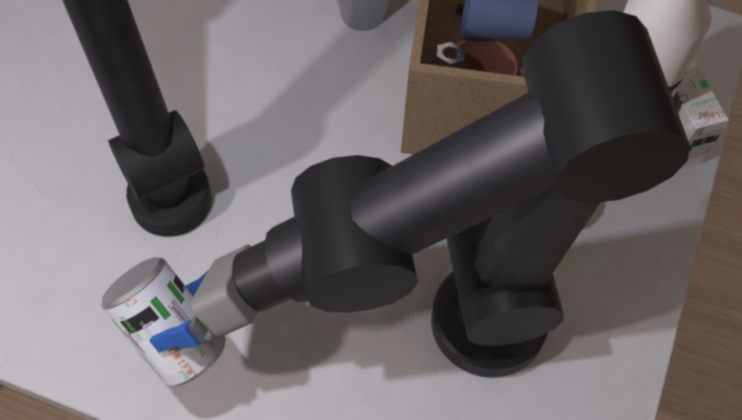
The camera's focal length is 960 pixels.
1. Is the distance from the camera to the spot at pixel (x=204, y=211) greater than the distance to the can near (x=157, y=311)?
Yes
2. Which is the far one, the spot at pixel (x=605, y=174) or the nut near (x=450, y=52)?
The nut near (x=450, y=52)
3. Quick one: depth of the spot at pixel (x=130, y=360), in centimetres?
105.9 centimeters
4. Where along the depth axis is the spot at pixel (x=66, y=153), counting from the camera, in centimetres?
118.3 centimeters
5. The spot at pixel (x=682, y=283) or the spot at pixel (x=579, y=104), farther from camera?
The spot at pixel (x=682, y=283)
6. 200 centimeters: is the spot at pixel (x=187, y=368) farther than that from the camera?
No
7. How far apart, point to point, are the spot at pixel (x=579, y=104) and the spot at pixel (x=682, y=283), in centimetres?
51.6 centimeters
